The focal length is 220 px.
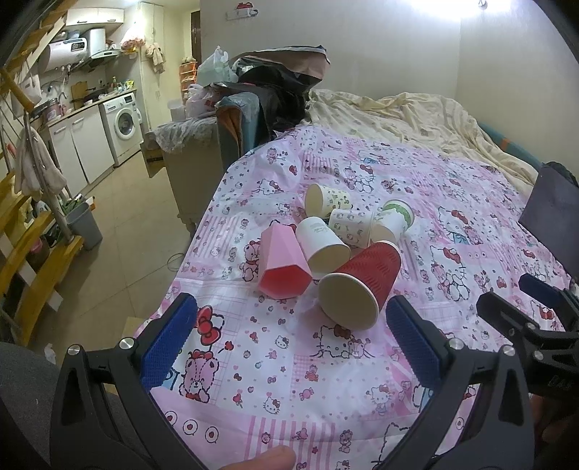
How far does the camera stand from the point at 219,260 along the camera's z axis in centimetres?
34.9

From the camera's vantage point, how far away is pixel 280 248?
0.286m

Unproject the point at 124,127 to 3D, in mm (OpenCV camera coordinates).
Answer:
(-2017, -1263, 1914)

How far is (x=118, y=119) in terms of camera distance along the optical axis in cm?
177.3

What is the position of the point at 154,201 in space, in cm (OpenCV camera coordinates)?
(-97.2, -21.2, 136.9)

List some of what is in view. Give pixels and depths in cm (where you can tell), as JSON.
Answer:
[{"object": "pink faceted cup", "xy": [283, 260], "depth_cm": 26.6}, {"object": "dark box", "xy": [554, 219]}, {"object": "tiled floor", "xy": [118, 223], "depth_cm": 119.2}, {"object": "grey bin", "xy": [85, 223]}, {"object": "red ribbed cup", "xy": [366, 282], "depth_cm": 23.5}, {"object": "pink Hello Kitty cloth", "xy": [325, 380], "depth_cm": 20.6}]

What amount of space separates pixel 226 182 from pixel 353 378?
452mm

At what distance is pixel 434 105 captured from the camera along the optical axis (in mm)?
1172

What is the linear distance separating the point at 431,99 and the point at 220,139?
156.7 cm

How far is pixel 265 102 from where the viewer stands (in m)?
0.651

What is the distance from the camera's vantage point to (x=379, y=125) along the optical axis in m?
1.056

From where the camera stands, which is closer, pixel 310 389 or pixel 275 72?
pixel 310 389

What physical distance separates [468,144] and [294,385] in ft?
5.059

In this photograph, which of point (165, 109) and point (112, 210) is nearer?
point (112, 210)

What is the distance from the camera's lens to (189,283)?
31.9 centimetres

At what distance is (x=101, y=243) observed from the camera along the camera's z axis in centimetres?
104.3

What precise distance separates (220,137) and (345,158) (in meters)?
0.385

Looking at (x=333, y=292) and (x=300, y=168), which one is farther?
(x=300, y=168)
